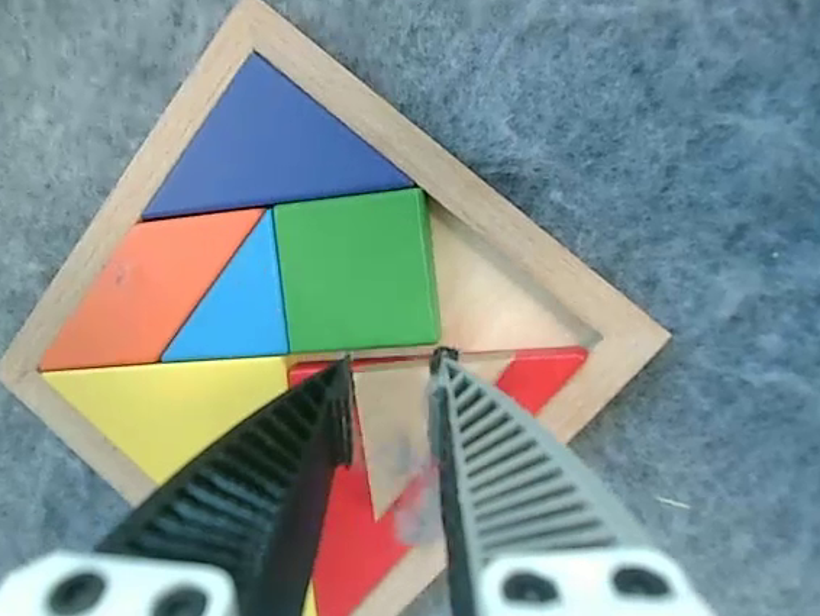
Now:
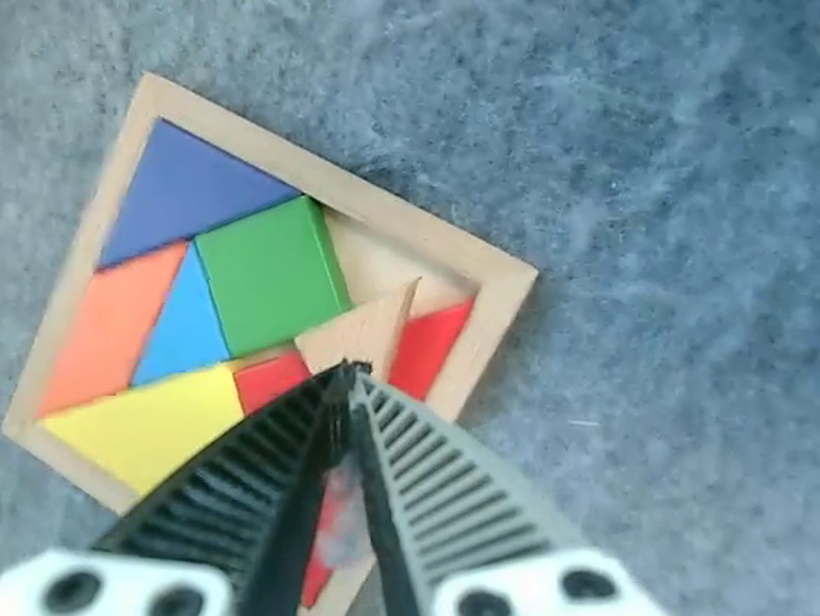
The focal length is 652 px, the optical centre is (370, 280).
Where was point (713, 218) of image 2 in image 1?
out of view
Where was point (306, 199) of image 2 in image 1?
[418, 191]
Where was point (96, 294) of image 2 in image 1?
[137, 245]
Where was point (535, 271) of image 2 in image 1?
[665, 331]
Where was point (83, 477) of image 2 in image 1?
[83, 439]
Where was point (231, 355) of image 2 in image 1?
[289, 350]
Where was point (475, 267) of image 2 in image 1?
[597, 311]
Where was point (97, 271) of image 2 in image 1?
[144, 220]
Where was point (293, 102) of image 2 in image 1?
[417, 69]
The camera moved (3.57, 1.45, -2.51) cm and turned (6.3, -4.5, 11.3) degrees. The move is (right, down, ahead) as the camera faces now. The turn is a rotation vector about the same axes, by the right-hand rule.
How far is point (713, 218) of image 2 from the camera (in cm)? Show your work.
In image 1: out of view, so can't triangulate
Depth ≈ 14.8 cm
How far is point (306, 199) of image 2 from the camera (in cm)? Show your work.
In image 1: (418, 191)
Lens distortion: small
Without the rotation = (418, 191) rotated by (-6.3, 4.5, -11.3) degrees = (458, 250)
Shift in x = 458 - 306 = 152 px
Pixels from centre = 458 - 370 = 88 px
Depth = (focal length * move right - pixels from centre * move ahead) / shift = (652 * 3.57 - 88 * (-2.51)) / 152 = (2327.64 - (-220.88)) / 152 = 2548.52 / 152 = 16.8 cm
